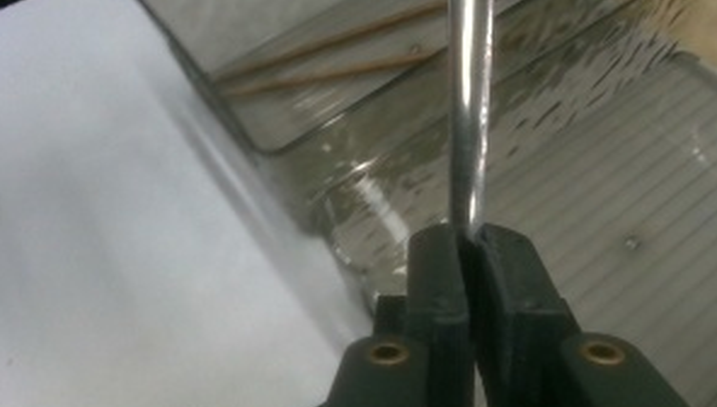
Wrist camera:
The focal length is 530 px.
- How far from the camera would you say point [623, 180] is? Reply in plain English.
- Point [623, 180] sits about 273 mm away.
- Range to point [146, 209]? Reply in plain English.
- Depth: 314 mm.
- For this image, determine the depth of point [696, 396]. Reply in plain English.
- That's 213 mm.
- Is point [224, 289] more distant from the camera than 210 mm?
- yes
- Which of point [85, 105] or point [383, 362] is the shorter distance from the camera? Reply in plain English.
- Point [383, 362] is closer.
